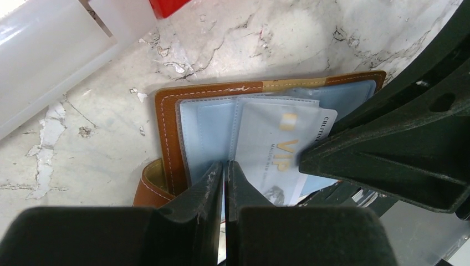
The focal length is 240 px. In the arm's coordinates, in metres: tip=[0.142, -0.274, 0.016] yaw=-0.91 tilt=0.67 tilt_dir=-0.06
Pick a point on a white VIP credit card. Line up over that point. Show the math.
White VIP credit card: pixel (281, 127)
Spot straight below the gripper: (220, 160)
Gap right in the picture ≈ 0.032 m
Gap up in the picture ≈ 0.023 m
Picture right, in the arm's axes = (cos(yaw), sin(yaw)) = (cos(-0.91), sin(-0.91)) = (0.614, -0.790)
Picture up, in the arm's axes = (-sin(yaw), cos(yaw)) = (0.790, 0.614)
Move = gap right × picture right + gap up × picture up = 0.032 × (0.614, -0.790) + 0.023 × (0.790, 0.614) = (0.038, -0.011) m
New position = tip + move = (0.142, -0.274) + (0.038, -0.011) = (0.180, -0.285) m
Length of the move = √(0.038² + (-0.011)²) = 0.040 m
Lined up to begin with (within 0.02 m)? 0.040 ≥ 0.02, so no
